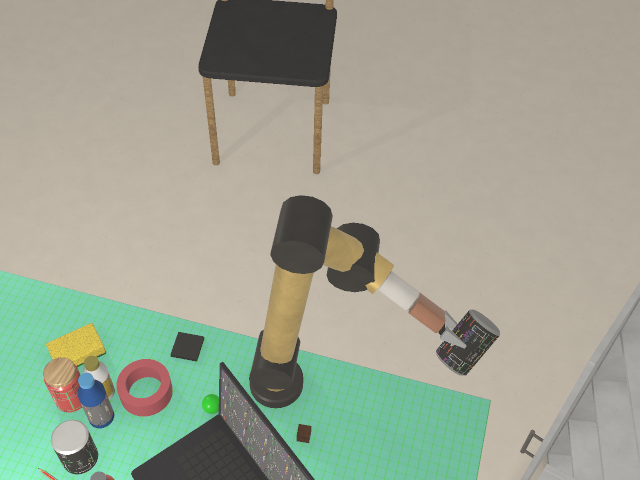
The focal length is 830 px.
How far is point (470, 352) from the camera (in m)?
1.546
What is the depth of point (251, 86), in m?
3.378
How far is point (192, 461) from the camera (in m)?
1.715
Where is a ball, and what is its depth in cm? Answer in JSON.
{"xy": [210, 404], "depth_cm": 176.5}
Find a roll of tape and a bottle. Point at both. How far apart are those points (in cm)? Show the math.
Roll of tape: at (138, 373), depth ~ 182.3 cm
Bottle: at (95, 401), depth ~ 167.7 cm
Offset across the image ~ 6.5 cm
Depth offset = 182.3 - 167.7 = 14.6 cm
Straight-line distance = sqrt(offset across the image**2 + depth offset**2) = sqrt(6.5**2 + 14.6**2) = 16.0 cm
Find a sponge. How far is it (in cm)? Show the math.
Location: (77, 345)
Edges: (53, 358), (99, 337)
Apparent size = sqrt((99 - 53)**2 + (358 - 337)**2) = 51 px
Real size ~ 10.9 cm
Depth = focal length * real size / apparent size = 830 * 10.9 / 51 = 177.4 cm
